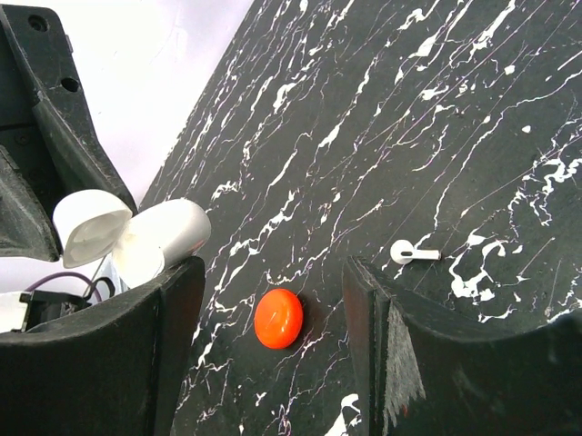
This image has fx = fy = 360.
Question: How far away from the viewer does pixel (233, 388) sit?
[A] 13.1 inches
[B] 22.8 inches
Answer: A

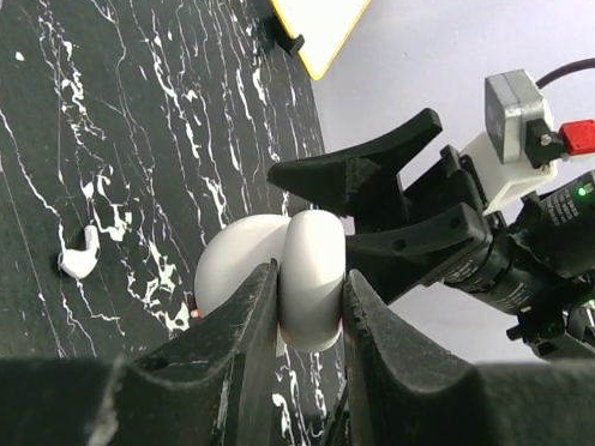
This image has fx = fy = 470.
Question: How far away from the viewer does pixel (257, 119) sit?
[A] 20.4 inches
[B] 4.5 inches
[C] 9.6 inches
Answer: A

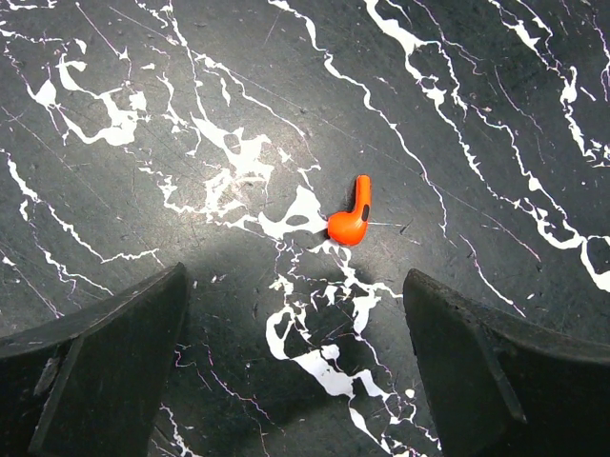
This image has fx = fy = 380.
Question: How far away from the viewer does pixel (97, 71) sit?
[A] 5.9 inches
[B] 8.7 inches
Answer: A

